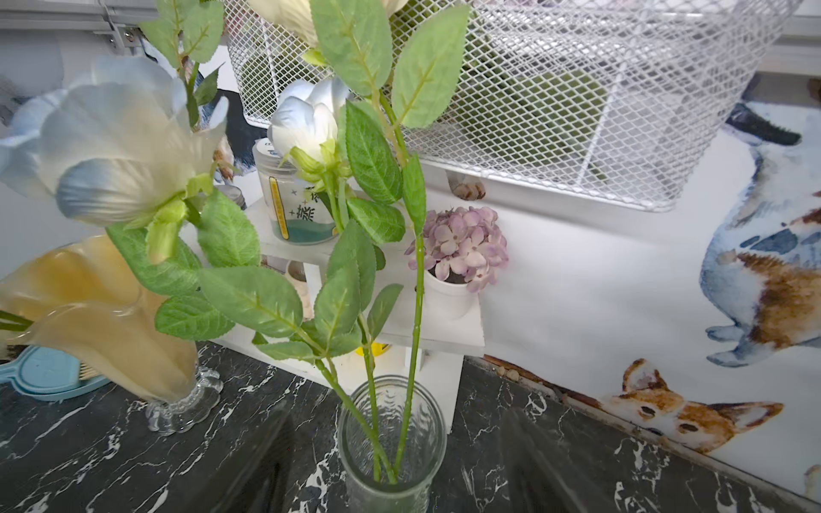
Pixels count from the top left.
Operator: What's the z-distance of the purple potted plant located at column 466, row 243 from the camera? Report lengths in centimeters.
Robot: I'd say 26.7 centimeters.
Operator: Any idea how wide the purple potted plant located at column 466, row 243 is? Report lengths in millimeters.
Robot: 81 millimeters or so.
